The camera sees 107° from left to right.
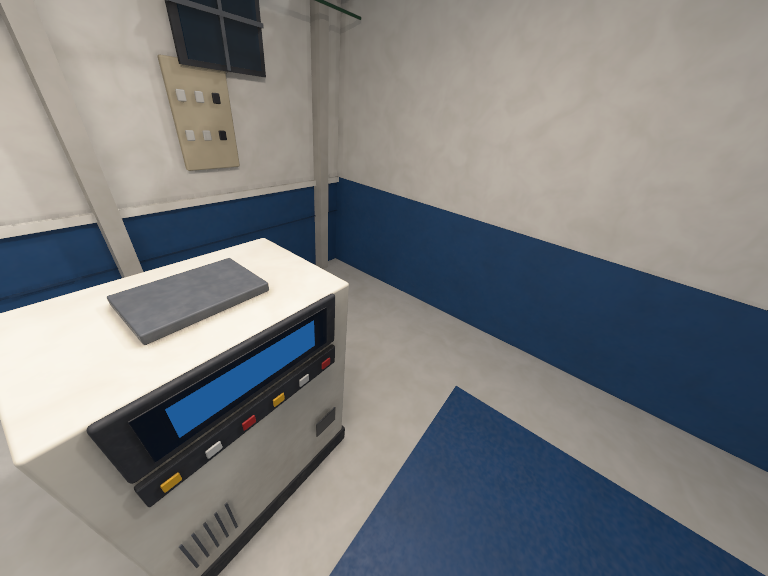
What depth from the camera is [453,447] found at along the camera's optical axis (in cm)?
280.3

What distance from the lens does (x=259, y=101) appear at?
11.284ft

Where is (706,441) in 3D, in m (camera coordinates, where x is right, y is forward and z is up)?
(3.609, 3.176, -1.718)

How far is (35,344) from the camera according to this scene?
1.142 metres

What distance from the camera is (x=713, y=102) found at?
2.272 m

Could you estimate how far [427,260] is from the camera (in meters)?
4.480

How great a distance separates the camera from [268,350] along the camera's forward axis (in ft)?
4.505

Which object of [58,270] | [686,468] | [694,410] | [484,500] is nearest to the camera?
[484,500]

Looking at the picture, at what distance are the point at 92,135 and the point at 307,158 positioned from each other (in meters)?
2.384

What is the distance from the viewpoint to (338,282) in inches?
69.61

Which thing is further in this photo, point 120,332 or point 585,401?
point 585,401

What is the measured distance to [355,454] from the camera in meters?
2.651

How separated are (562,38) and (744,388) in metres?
3.835

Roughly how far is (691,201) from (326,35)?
172.68 inches

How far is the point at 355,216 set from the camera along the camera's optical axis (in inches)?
198.23

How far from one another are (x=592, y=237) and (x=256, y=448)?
12.021ft

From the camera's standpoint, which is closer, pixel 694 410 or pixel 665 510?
pixel 665 510

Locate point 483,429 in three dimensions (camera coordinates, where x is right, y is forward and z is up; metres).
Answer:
(1.051, 2.999, -1.495)

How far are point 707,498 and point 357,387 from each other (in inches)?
137.97

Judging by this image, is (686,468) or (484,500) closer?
(484,500)

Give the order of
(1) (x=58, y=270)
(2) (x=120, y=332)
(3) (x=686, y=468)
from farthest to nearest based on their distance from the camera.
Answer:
(3) (x=686, y=468)
(1) (x=58, y=270)
(2) (x=120, y=332)

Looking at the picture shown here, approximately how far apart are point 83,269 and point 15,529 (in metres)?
2.063

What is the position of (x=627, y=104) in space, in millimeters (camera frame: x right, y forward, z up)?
(2194, 2557, 1653)
